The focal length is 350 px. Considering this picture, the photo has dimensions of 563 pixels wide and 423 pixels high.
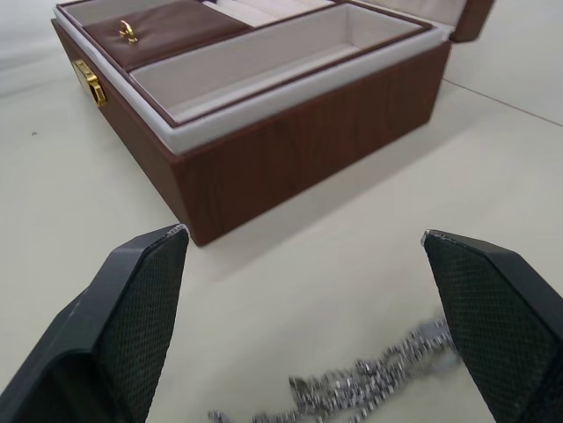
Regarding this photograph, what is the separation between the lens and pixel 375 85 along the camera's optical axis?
6.66 inches

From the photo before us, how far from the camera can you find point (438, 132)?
0.21 m

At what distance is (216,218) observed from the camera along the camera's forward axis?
0.15 metres

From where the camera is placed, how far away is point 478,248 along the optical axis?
0.258 ft

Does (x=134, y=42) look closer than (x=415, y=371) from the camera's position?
No

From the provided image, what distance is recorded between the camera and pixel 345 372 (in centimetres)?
11.7

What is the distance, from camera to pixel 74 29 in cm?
20.8

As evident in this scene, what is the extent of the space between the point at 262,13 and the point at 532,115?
18.5 cm

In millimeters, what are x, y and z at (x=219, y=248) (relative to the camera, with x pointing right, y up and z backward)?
(-28, -17, -159)

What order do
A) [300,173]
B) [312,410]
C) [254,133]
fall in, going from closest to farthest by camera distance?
[312,410], [254,133], [300,173]

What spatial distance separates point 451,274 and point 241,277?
0.09m

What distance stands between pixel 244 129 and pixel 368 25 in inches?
5.08

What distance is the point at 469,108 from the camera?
0.742 ft

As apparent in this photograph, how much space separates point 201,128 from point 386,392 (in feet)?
0.37

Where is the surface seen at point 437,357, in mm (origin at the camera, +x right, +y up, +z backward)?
(54, -49, -115)

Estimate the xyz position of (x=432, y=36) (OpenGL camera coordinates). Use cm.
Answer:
(8.2, 9.3, -17.9)

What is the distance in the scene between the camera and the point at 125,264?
0.227ft

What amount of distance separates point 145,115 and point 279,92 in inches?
2.19

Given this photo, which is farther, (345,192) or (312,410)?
(345,192)

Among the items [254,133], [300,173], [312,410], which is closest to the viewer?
[312,410]

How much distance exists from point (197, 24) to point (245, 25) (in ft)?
0.09

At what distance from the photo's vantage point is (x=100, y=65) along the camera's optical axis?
0.17m
